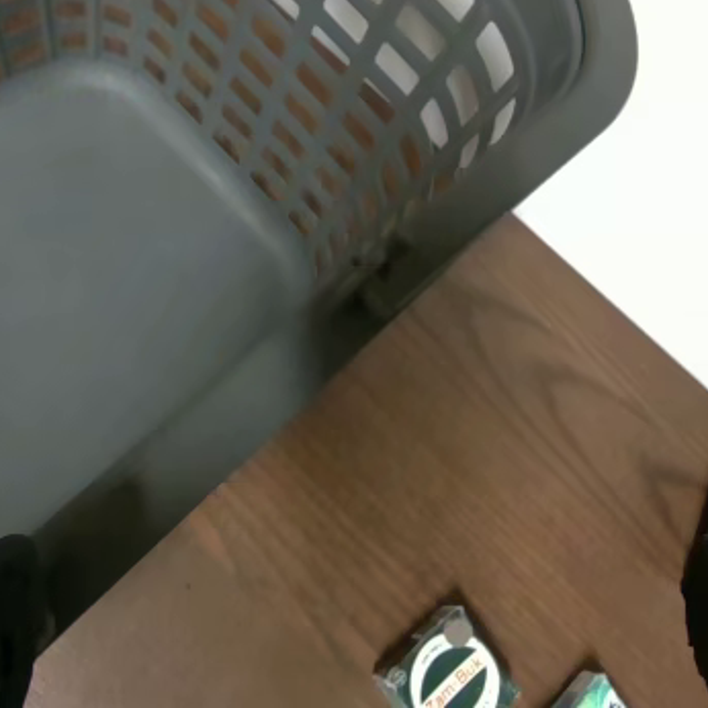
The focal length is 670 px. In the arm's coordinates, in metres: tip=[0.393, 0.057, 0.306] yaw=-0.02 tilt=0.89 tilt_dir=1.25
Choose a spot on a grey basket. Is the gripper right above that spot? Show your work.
Grey basket: at (33, 277)
Where the gripper would land: (154, 596)
Error right in the picture ≈ -0.089 m
Error up in the picture ≈ 0.162 m
Picture right, in the arm's axes = (cos(yaw), sin(yaw)) = (cos(-0.02), sin(-0.02)) = (1.000, -0.020)
Picture up, in the arm's axes = (-sin(yaw), cos(yaw)) = (0.020, 1.000)
Move = error right × picture right + error up × picture up = -0.089 × (1.000, -0.020) + 0.162 × (0.020, 1.000) = (-0.086, 0.164) m
Goal = tip + move = (0.393, 0.057) + (-0.086, 0.164) = (0.307, 0.221) m
Distance to move = √((-0.086)² + 0.164²) = 0.185 m
Lined up (within 0.02 m)? 0.185 ≥ 0.02, so no
